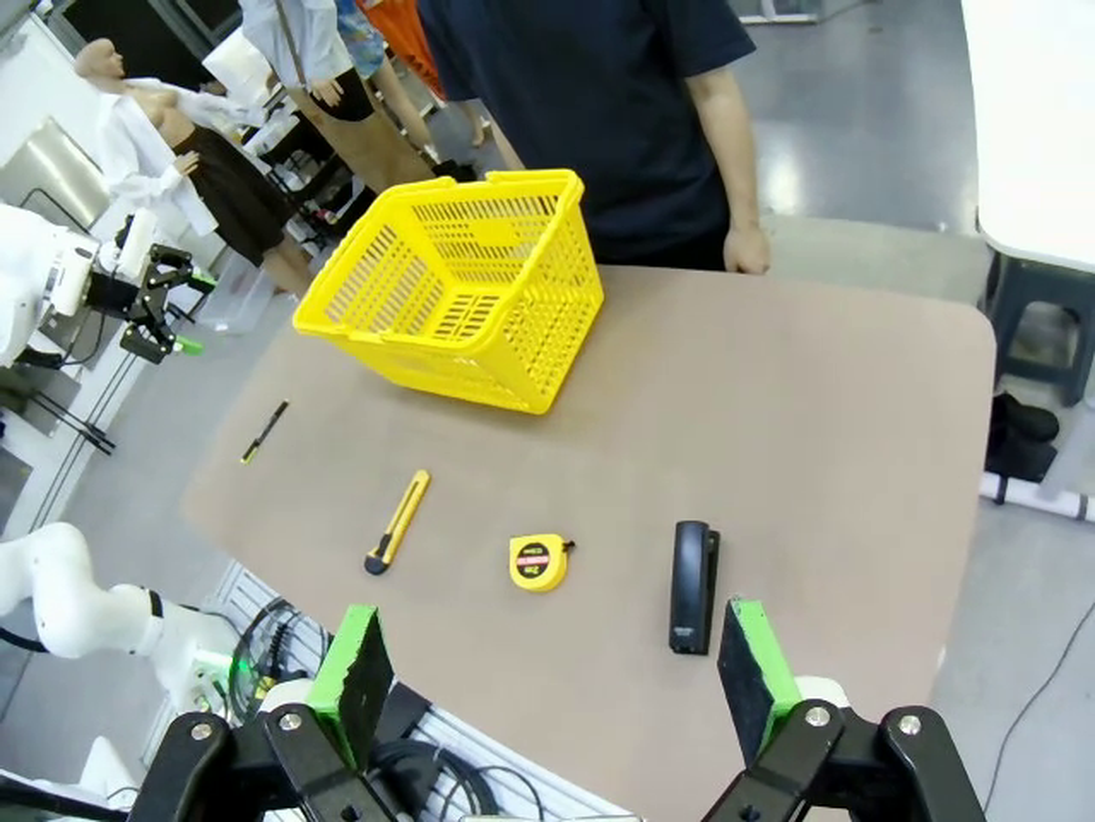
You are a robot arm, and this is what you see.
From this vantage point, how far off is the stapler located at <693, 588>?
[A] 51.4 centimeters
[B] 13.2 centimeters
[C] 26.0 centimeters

[A]

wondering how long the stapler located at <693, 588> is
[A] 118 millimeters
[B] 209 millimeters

[A]

